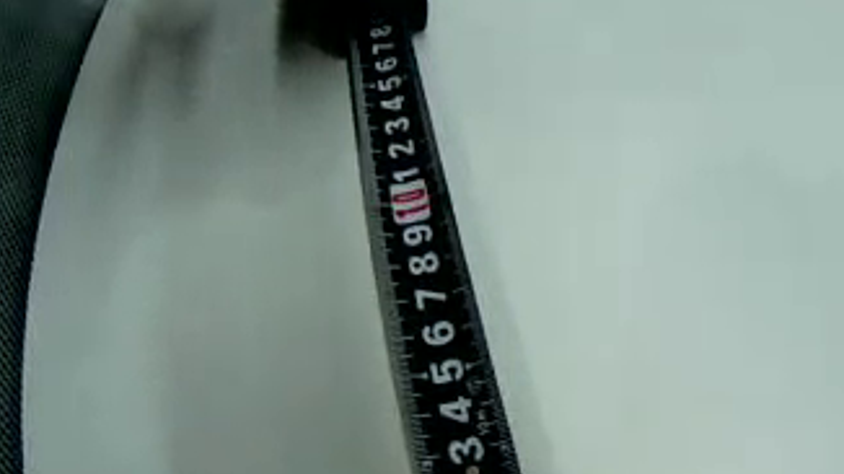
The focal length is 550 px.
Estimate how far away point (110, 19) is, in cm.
24.7
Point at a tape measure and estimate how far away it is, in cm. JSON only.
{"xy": [462, 449], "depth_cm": 12.5}
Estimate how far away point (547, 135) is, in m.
0.175
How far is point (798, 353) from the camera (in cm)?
14.2
